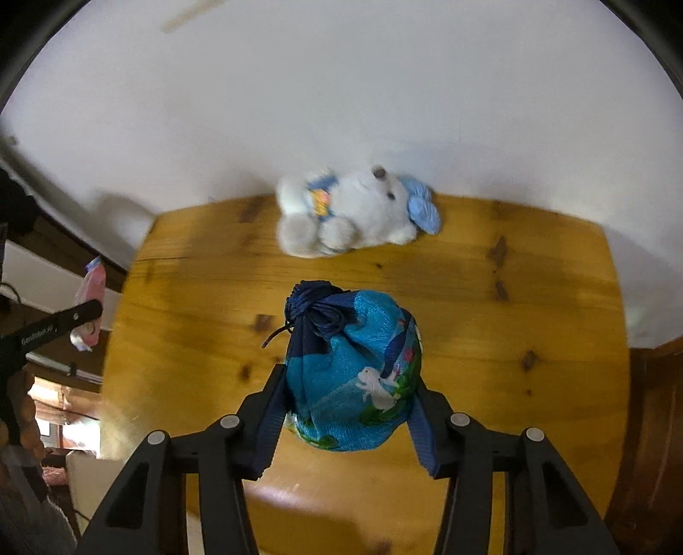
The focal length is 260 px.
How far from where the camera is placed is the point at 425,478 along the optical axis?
14.8 centimetres

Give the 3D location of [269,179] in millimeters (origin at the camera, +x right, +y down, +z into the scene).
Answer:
(-81, -130, 266)

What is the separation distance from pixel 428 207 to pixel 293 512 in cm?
27.6

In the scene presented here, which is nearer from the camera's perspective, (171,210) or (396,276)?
(396,276)

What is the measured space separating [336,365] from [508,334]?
0.154 meters

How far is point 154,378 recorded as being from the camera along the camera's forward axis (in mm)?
230

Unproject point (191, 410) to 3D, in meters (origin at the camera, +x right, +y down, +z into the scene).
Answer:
(-0.147, 0.111, 0.207)

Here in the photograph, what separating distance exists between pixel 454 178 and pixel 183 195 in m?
0.343

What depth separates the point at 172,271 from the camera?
0.278 meters

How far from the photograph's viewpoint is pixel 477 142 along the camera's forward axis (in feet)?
0.563

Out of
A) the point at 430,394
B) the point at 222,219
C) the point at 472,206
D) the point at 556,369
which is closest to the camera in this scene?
the point at 430,394

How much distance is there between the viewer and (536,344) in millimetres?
165

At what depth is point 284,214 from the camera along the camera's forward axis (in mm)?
206

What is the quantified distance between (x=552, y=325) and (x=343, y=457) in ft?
0.648

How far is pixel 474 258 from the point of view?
0.666 feet

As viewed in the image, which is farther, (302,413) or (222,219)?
(222,219)

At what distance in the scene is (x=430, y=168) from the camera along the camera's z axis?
214 mm
